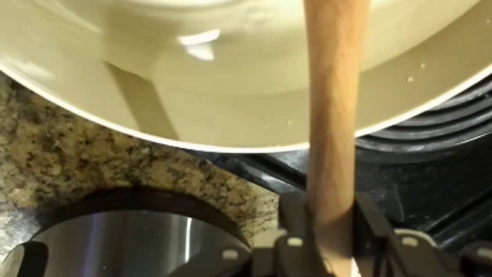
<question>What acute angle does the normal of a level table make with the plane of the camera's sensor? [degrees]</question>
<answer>49</answer>
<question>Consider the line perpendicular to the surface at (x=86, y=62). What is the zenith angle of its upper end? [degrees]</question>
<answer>71</answer>
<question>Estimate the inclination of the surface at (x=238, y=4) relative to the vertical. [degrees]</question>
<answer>83</answer>
